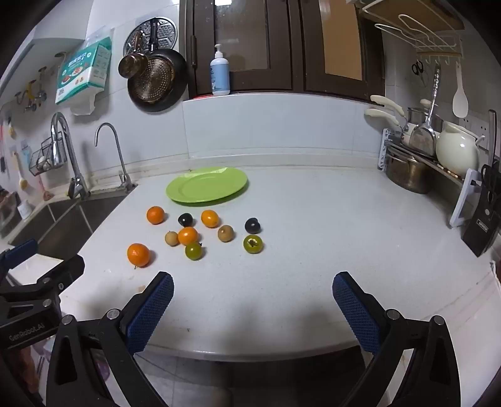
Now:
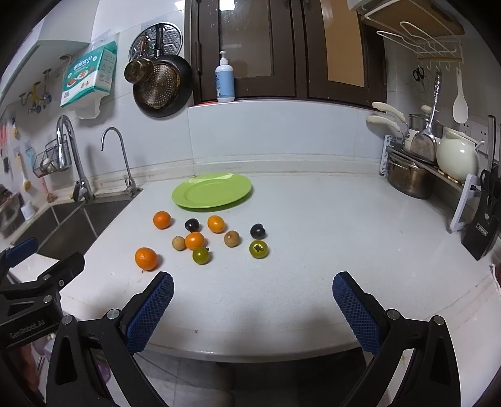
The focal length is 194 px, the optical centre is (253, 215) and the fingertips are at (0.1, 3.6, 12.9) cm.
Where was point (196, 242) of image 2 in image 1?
[189, 237]
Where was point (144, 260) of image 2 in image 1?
[136, 256]
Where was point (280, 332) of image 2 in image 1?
[276, 331]
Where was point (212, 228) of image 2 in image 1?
[206, 223]
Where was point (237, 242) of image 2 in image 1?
[231, 237]
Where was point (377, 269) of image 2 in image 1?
[376, 266]
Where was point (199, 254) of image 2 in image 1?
[192, 250]
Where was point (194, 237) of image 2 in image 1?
[188, 232]
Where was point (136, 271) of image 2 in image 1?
[128, 268]
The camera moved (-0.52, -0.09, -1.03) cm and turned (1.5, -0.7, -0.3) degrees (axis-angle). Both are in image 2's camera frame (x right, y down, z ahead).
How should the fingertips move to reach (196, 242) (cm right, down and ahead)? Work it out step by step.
Same point in image 1: (189, 237)
Lens distortion: small
Corrected for the turn = (189, 237) rotated by (-1.5, 0.7, 0.3) degrees = (191, 242)
Disparity in x = 191 - 196 = -5 px, too small to triangulate
Depth ≈ 31.6 cm
Right of the camera ≈ -9.5 cm
Down from the camera ≈ 4.7 cm
From the fingertips = (right, down, depth) - fingertips = (-9.5, 4.7, 31.6) - (0.1, 3.6, 12.9) = (-9.6, 1.1, 18.7) cm
If I closed now, would that point be between the fingertips? no
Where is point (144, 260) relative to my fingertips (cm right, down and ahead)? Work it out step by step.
Same point in image 1: (136, 256)
Lens distortion: too large to triangulate
Depth ≈ 26.6 cm
Right of the camera ≈ -17.3 cm
Down from the camera ≈ 7.2 cm
From the fingertips = (right, down, depth) - fingertips = (-17.3, 7.2, 26.6) - (0.1, 3.6, 12.9) = (-17.4, 3.6, 13.7) cm
If I closed now, would that point be between the fingertips? no
